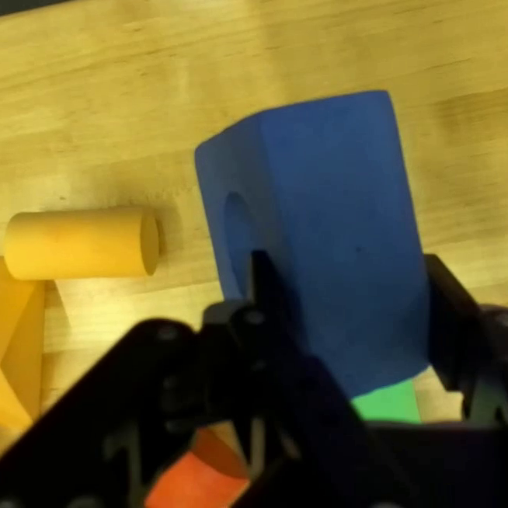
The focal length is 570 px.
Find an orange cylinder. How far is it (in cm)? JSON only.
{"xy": [66, 245], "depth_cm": 29.8}
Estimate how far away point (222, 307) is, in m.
0.141
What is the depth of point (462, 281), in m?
0.317
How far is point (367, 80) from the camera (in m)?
0.319
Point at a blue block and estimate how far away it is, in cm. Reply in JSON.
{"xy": [300, 171], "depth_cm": 14.1}
